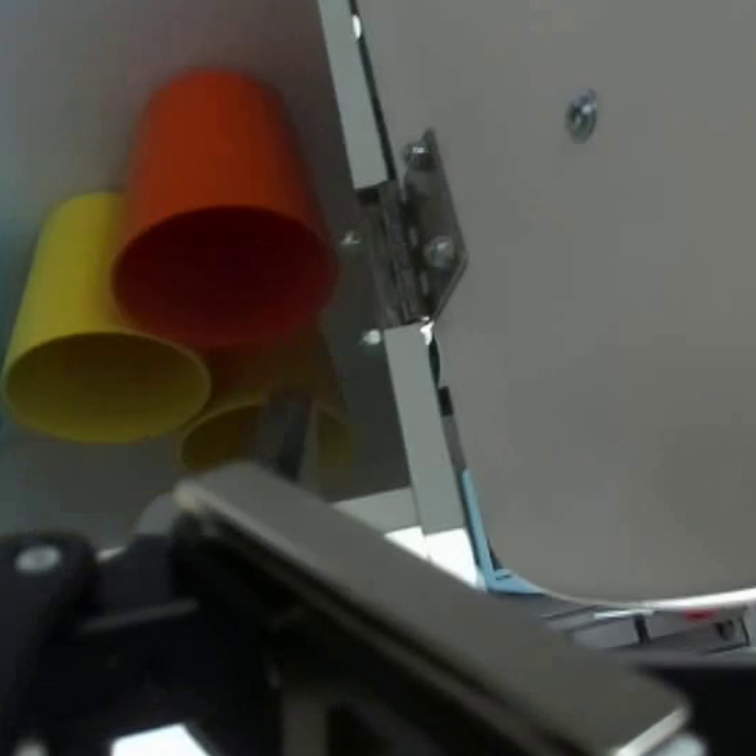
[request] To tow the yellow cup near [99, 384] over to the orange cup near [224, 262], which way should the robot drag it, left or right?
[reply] right
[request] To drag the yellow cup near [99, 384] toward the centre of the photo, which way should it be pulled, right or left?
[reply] right
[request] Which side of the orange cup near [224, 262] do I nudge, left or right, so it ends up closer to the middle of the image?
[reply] left
